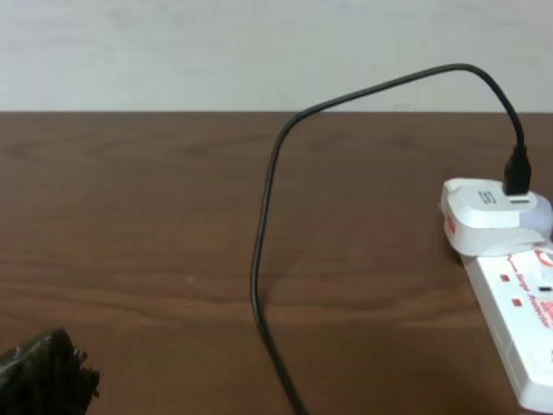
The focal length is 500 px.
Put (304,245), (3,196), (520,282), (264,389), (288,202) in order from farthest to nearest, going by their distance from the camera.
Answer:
(3,196) > (288,202) > (304,245) > (520,282) > (264,389)

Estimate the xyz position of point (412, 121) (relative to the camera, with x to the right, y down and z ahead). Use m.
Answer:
(0.162, -0.102, 0.575)

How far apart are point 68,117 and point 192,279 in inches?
14.84

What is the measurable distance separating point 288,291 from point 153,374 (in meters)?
0.103

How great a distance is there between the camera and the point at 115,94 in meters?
0.618

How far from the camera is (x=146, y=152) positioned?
54.7 cm

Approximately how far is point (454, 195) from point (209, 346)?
0.208m

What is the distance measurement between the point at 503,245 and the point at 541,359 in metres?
0.093

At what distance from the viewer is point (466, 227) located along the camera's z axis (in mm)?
341

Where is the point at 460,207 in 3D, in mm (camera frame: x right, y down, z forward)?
(134, 0, 351)

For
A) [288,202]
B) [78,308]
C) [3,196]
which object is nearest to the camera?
[78,308]

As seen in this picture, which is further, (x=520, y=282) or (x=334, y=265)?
(x=334, y=265)

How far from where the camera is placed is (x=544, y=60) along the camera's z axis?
0.551 meters

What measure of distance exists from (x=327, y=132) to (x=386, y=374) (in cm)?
33.1

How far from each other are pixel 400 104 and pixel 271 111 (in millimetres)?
158

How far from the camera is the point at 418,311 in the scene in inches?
12.78

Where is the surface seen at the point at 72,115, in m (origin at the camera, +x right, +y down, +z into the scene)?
(-0.257, -0.117, 0.646)

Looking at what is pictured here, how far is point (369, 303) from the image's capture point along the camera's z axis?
335 mm

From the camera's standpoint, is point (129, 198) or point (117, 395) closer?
point (117, 395)

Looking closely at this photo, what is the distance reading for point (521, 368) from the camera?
0.866ft

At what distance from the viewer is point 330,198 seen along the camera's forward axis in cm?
44.8

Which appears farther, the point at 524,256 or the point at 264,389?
the point at 524,256

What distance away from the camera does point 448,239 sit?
38.7 centimetres
